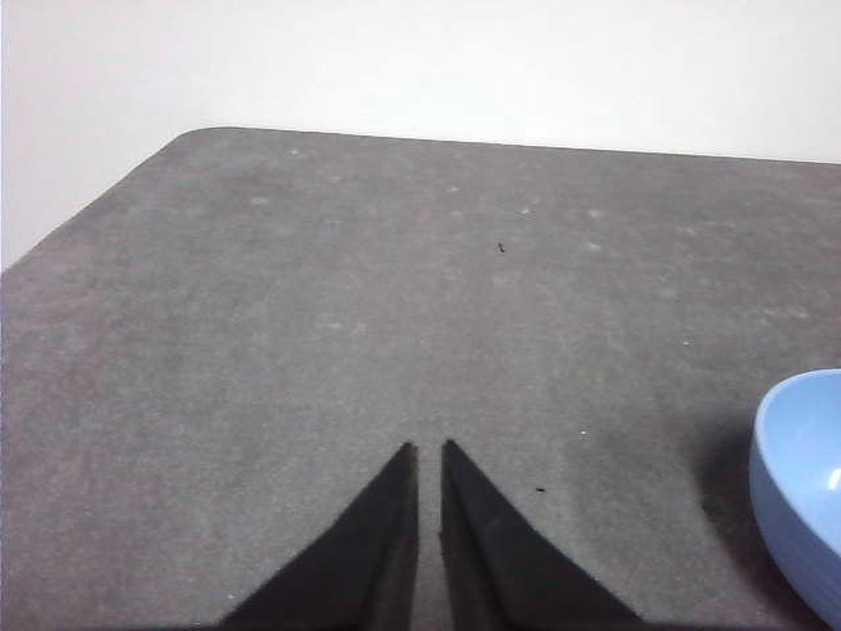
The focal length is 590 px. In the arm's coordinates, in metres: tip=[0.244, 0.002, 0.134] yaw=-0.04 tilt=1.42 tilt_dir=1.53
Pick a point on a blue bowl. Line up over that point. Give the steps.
Blue bowl: pixel (804, 487)
Where the gripper would land: below the picture
Error right in the picture ~ 0.168 m
Error up in the picture ~ 0.101 m
Picture right, in the arm's axes = (cos(yaw), sin(yaw)) = (cos(-0.04), sin(-0.04)) = (0.999, -0.040)
Picture up, in the arm's axes = (-sin(yaw), cos(yaw)) = (0.040, 0.999)
Move = error right * picture right + error up * picture up = 0.168 * (0.999, -0.040) + 0.101 * (0.040, 0.999) = (0.172, 0.094) m
New position = tip + move = (0.244, 0.002) + (0.172, 0.094) = (0.416, 0.096) m
Length of the move = sqrt(0.172**2 + 0.094**2) = 0.196 m
Lined up before moving (within 0.02 m)? 0.196 >= 0.02, so no
